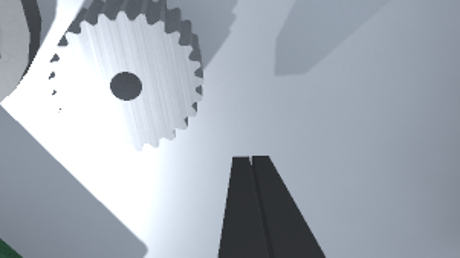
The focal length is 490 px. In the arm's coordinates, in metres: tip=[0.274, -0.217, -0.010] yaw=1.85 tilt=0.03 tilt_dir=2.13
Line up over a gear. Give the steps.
Gear: at (136, 52)
Where the gripper would land: (239, 120)
Gap right in the image ~ -0.023 m
Gap up in the image ~ 0.027 m
Image right, in the arm's axes = (cos(yaw), sin(yaw)) = (cos(1.85), sin(1.85)) = (-0.276, 0.961)
Image up, in the arm's axes = (-sin(yaw), cos(yaw)) = (-0.961, -0.276)
Move = gap right * image right + gap up * image up = -0.023 * (-0.276, 0.961) + 0.027 * (-0.961, -0.276) = (-0.020, -0.030) m
New position = tip + move = (0.274, -0.217) + (-0.020, -0.030) = (0.254, -0.247) m
Length of the move = sqrt((-0.020)**2 + (-0.030)**2) = 0.036 m
Already lined up (within 0.02 m)? 0.036 >= 0.02, so no
